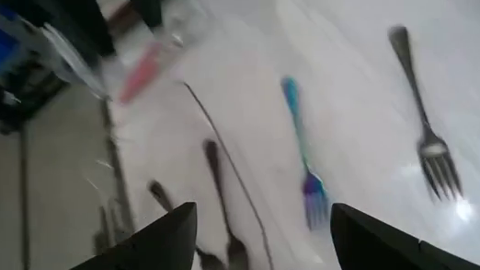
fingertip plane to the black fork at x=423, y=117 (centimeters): 21
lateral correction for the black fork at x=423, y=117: right
